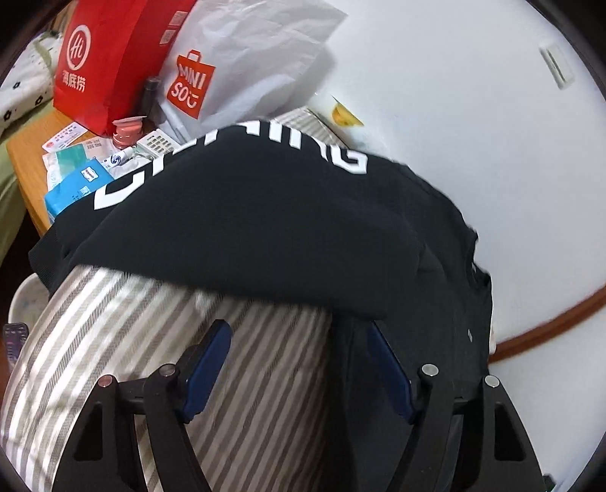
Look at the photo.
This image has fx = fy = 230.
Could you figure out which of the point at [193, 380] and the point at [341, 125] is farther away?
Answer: The point at [341, 125].
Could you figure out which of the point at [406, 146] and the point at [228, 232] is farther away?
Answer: The point at [406, 146].
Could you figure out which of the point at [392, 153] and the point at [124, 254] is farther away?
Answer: The point at [392, 153].
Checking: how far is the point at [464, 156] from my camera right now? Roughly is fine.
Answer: The camera is 0.29 m from the point at [464, 156].
